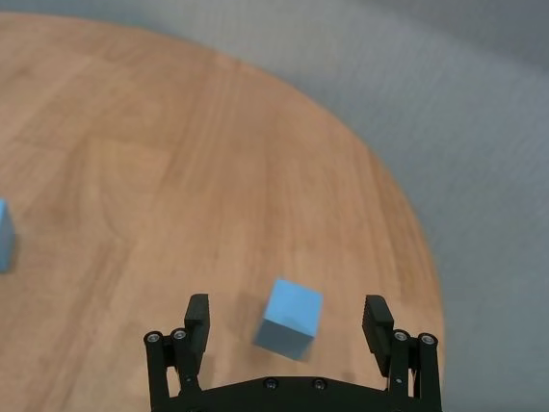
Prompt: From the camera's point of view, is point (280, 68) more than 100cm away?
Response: no

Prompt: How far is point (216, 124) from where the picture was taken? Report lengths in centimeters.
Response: 38.2cm

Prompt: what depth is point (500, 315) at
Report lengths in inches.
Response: 25.4in

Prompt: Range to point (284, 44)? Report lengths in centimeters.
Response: 48.1cm

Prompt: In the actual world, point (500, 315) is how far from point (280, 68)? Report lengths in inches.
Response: 21.3in

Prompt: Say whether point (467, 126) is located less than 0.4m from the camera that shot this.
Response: no

